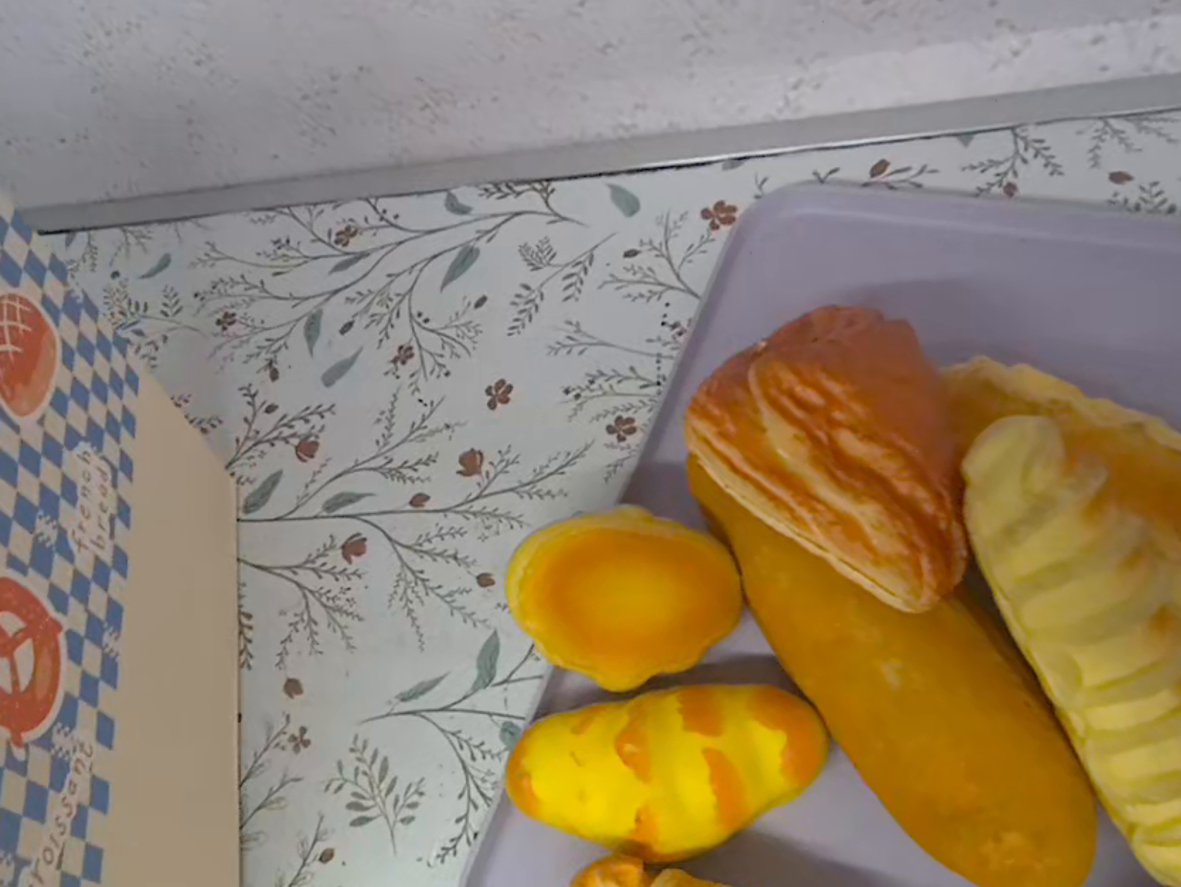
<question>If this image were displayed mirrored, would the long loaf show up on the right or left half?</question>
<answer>left</answer>
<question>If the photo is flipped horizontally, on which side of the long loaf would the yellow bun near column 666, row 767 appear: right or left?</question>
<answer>right</answer>
